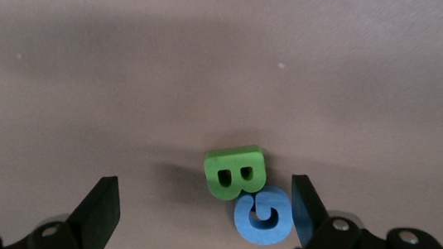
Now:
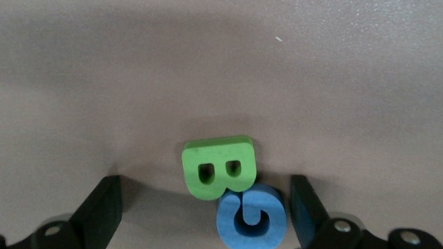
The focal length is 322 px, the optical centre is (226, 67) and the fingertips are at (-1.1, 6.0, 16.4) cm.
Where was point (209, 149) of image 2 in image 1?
[226, 158]
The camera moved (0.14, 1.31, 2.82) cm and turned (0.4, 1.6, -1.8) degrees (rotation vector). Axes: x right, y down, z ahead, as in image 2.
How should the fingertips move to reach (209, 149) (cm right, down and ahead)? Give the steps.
In image 1: (226, 158)
Lens distortion: small
With the camera's turn undone = (226, 158) rotated by (-0.4, -1.6, 1.8) degrees = (214, 160)
Parallax in y = 160 − 149 = 11 px
Pixels from centre = 160 − 67 = 93 px
Depth = (focal length × move down − pixels from centre × move ahead) / parallax = (322 × 1.31 − 93 × 2.82) / 11 = (421.82 − 262.26) / 11 = 159.56 / 11 = 14.5 cm
Right of the camera = (x − centre x) × depth / focal length = (209 − 226) × 14.5 / 322 = -0.8 cm
Down from the camera = (y − centre y) × depth / focal length = (149 − 67) × 14.5 / 322 = 3.7 cm
From the fingertips = (right, down, depth) − fingertips = (-0.8, 3.7, 14.5) − (-1.1, 6.0, 16.4) = (0.3, -2.3, -1.9) cm
Between the fingers? no
